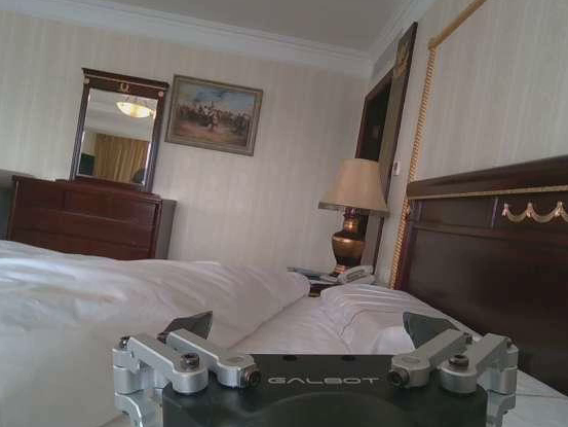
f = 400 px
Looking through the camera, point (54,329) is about 59 centimeters away.
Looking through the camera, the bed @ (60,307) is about 65 centimeters away.
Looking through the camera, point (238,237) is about 373 centimeters away.
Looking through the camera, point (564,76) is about 112 centimeters away.
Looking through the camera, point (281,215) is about 375 centimeters away.
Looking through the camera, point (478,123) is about 156 centimeters away.
